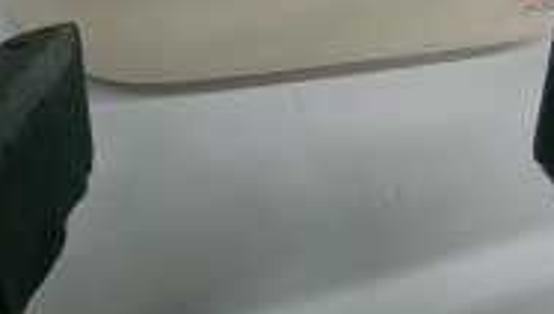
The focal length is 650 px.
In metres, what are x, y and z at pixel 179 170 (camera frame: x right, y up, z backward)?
(-0.022, -0.003, -0.145)

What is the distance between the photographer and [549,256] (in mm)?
158

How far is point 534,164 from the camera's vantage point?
171 mm

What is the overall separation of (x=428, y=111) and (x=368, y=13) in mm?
43

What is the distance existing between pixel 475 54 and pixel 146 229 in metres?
0.11

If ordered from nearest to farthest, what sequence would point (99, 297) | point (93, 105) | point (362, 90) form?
point (99, 297)
point (93, 105)
point (362, 90)

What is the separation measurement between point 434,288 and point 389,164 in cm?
3.1

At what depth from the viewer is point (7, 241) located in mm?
76

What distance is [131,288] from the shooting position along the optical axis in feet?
0.42

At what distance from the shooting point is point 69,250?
0.13 m

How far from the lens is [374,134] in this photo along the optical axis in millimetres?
163

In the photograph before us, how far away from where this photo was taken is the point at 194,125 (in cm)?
15.1

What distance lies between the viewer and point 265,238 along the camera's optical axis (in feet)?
0.47

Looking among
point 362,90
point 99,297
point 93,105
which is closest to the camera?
point 99,297

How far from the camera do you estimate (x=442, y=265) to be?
0.491 feet

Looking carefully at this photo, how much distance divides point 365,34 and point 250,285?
6.1 cm

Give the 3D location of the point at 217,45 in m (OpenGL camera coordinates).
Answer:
(-0.013, 0.024, -0.135)

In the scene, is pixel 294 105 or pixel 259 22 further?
pixel 294 105

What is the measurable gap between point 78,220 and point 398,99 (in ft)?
0.28

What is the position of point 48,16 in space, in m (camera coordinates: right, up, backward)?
(-0.045, 0.028, -0.124)

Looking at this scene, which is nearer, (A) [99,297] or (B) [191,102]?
(A) [99,297]

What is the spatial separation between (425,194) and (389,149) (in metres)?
0.01
